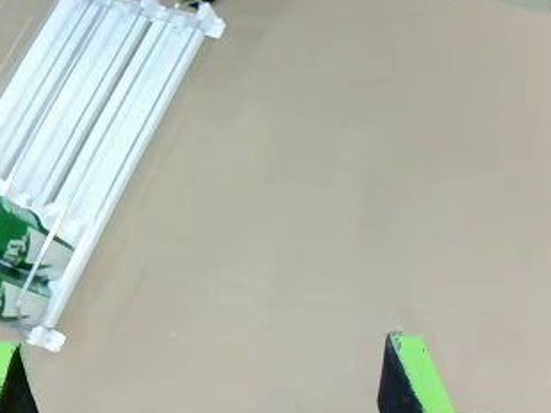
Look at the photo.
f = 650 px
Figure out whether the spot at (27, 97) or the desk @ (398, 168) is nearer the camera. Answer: The desk @ (398, 168) is closest.
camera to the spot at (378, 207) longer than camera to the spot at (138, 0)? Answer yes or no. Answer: No
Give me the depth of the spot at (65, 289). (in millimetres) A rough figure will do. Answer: 606 mm or so.
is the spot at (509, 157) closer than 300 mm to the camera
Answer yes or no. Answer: No
